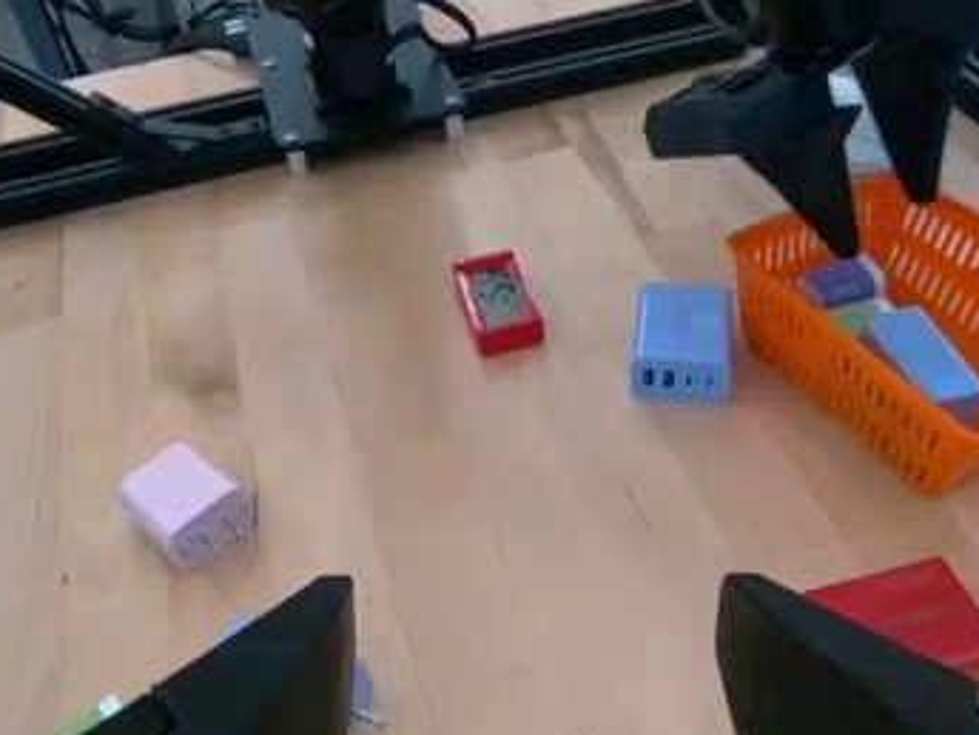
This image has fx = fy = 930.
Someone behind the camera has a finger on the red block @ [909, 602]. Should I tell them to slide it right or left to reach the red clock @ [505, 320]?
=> Left
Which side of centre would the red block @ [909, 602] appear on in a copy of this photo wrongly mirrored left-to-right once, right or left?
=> Left
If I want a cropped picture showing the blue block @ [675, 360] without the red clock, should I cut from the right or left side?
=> Left
